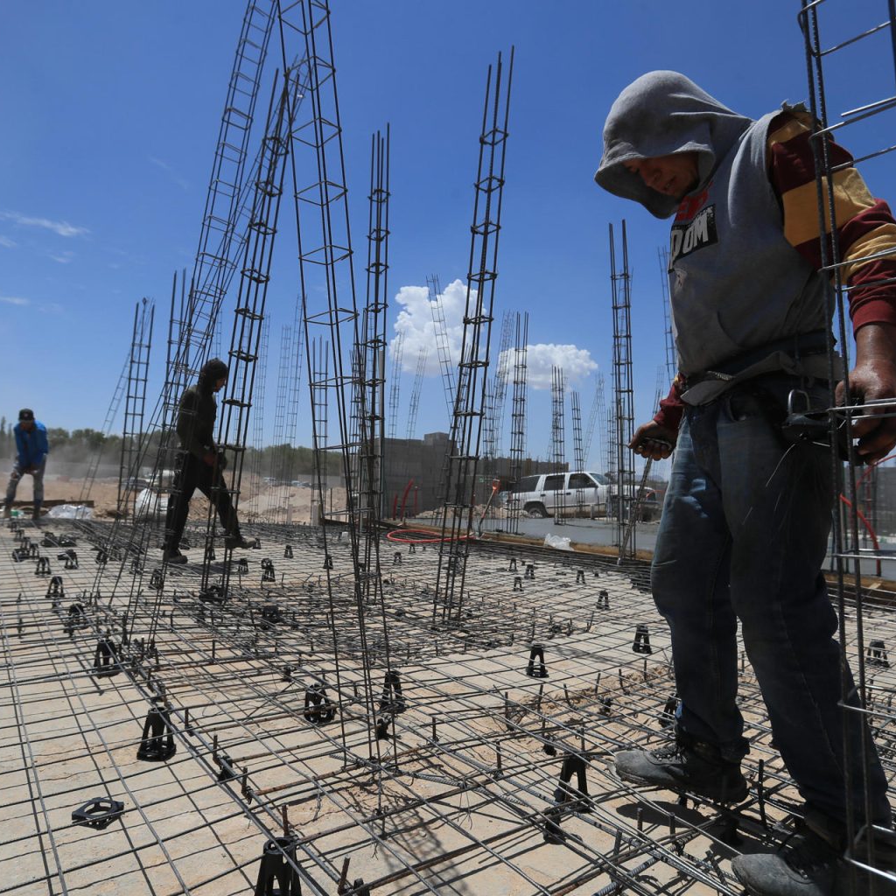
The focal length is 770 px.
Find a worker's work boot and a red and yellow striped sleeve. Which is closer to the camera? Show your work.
Worker's work boot: at (684, 770), depth ≈ 170.1 cm
Red and yellow striped sleeve: at (854, 225), depth ≈ 146.6 cm
Depths: 146.6 < 170.1
Closer to the camera: red and yellow striped sleeve
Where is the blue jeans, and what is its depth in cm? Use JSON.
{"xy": [761, 590], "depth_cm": 155.4}
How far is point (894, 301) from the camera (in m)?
1.441
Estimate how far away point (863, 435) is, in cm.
139.3
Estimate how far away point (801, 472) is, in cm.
154.4
